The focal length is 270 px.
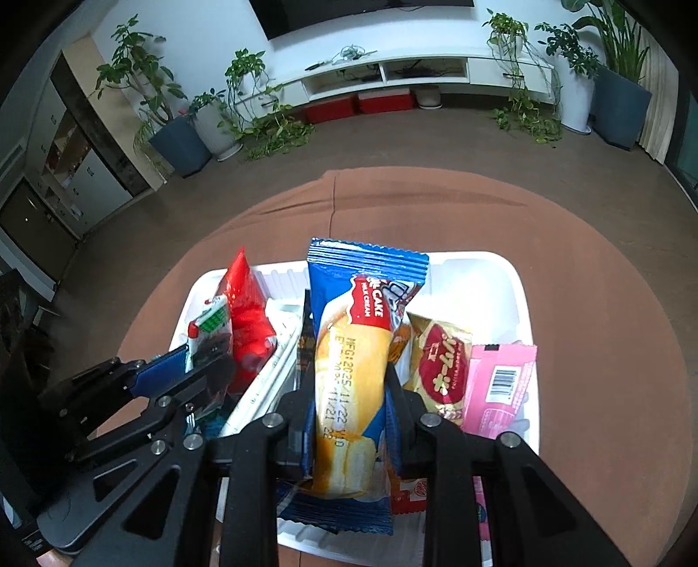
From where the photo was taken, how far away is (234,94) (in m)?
1.408

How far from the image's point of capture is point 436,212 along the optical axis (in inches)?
9.63

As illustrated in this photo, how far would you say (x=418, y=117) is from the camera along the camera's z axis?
4.592 feet

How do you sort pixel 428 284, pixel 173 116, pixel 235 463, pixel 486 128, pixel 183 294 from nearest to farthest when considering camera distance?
pixel 235 463, pixel 428 284, pixel 183 294, pixel 486 128, pixel 173 116

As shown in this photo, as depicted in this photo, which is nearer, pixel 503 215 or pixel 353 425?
pixel 353 425

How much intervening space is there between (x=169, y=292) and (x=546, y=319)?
1.352ft

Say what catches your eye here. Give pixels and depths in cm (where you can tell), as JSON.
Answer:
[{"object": "blue cake packet", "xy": [353, 344], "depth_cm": 9.5}, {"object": "green packet", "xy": [211, 322]}]

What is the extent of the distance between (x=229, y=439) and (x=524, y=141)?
1684mm

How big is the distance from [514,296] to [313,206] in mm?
238

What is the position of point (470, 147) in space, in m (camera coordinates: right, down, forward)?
(0.625, -0.770, 1.104)

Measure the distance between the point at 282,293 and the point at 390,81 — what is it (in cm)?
173.6

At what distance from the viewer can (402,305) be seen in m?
0.111

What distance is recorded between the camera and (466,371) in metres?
0.131

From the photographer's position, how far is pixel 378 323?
0.099 meters

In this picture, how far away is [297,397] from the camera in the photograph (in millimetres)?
90

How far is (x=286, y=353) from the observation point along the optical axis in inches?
6.06

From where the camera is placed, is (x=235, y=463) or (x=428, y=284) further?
(x=428, y=284)

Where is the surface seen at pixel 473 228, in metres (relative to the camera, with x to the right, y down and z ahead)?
(0.116, -0.064, 0.222)
